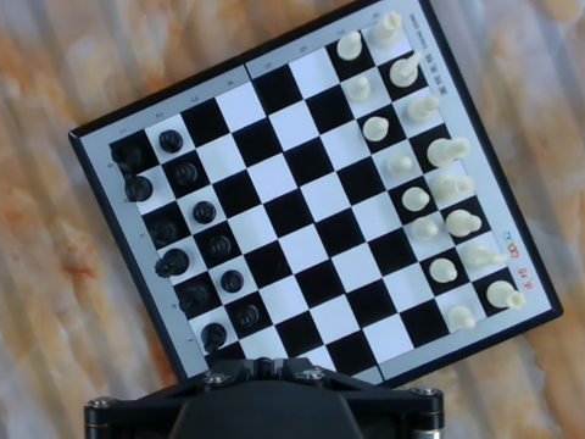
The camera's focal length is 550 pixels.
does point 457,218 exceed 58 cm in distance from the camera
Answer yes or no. no
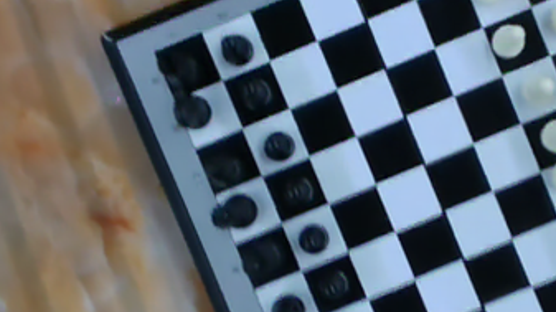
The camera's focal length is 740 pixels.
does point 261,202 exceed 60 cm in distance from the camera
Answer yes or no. no
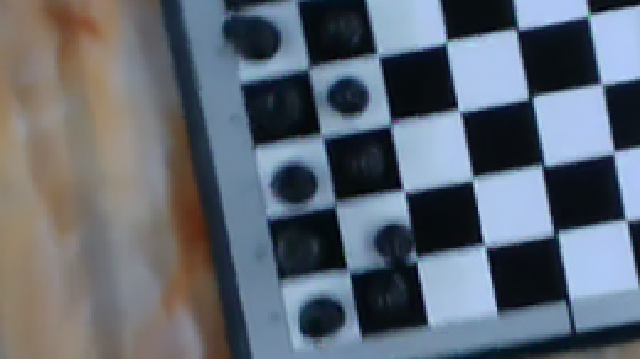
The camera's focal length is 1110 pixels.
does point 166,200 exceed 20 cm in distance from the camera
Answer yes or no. yes
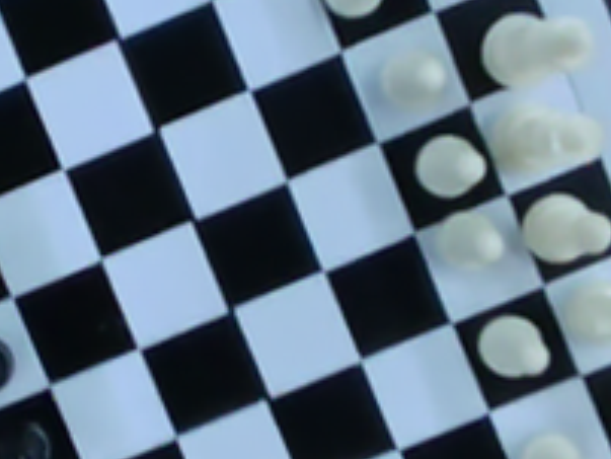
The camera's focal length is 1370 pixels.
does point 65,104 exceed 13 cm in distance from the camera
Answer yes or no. yes
